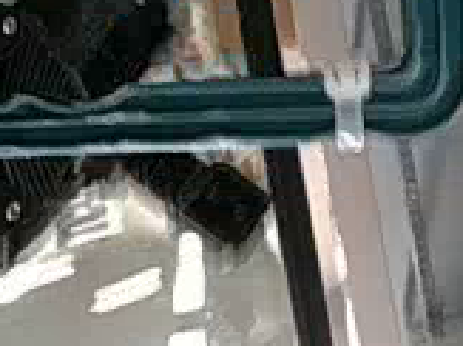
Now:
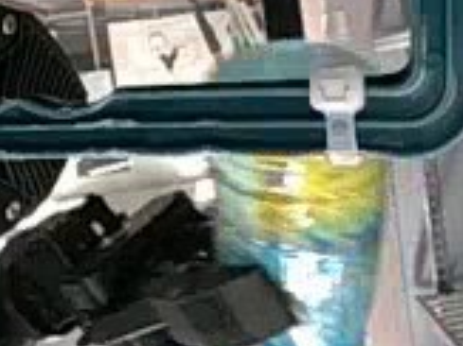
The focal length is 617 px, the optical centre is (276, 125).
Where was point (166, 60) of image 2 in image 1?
hidden
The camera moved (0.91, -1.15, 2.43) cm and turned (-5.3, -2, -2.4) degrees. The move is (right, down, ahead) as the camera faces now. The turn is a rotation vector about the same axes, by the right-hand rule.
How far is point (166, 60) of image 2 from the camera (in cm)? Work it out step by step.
In image 1: hidden, so can't triangulate
Depth ≈ 74.9 cm
